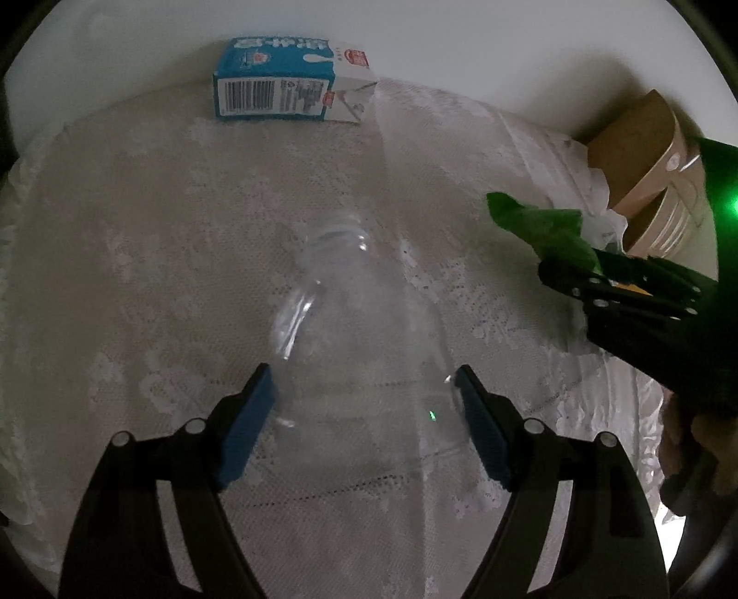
Let me know the depth of pixel (432, 340).
1: 9.2 cm 2: 36.7 cm 3: 23.1 cm 4: 14.6 cm
4
By what amount is pixel (446, 197) deeper than pixel (275, 301)?
1: 4.7 cm 2: 2.9 cm
1
depth from camera for pixel (276, 530)
1: 9.8 cm 2: 15.5 cm
1
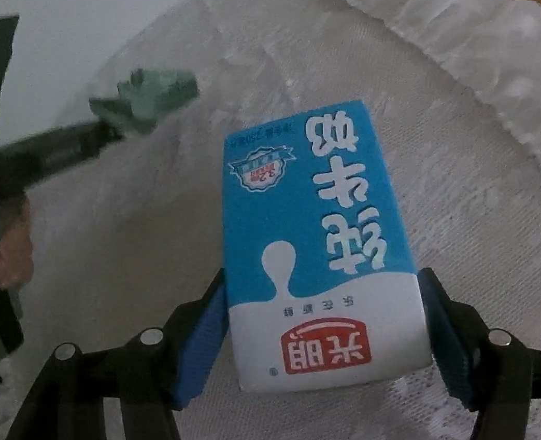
Let me know the depth of pixel (402, 402).
1: 23.3 cm 2: 5.7 cm 3: 11.5 cm
3
depth from camera for pixel (477, 71)
1: 14.5 cm 2: 9.5 cm
1
